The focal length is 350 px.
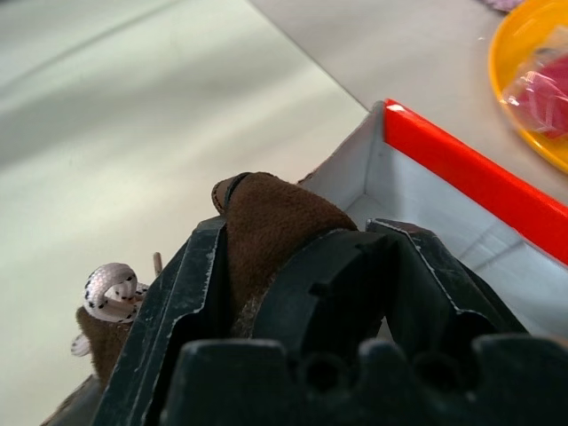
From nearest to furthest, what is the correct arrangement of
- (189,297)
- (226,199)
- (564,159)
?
1. (189,297)
2. (226,199)
3. (564,159)

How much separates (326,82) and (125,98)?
0.155m

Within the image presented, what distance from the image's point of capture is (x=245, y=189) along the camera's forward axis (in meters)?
0.090

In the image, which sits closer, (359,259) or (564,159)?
(359,259)

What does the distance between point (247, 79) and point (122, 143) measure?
106 mm

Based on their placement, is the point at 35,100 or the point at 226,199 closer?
the point at 226,199

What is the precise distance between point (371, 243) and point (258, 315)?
0.091 feet

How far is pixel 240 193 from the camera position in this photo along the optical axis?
89 millimetres

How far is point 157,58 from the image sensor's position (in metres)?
0.288

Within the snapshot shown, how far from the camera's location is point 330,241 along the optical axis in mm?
75

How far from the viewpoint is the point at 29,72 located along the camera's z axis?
0.940ft

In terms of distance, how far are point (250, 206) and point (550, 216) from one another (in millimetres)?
101

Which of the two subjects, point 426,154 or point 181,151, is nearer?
point 426,154

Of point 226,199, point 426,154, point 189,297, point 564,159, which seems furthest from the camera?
point 564,159

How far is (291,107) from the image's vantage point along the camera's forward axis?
25.8 cm

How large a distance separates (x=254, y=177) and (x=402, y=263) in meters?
0.043

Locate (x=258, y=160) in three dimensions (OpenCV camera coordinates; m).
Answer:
(-0.014, -0.035, 0.237)

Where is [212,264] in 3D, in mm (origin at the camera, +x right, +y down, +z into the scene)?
(-13, 10, 68)

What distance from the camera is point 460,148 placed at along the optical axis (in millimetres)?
127

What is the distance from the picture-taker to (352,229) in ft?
0.280

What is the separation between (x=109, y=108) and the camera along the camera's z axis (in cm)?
26.3

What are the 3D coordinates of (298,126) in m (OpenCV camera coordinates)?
(0.014, -0.061, 0.250)
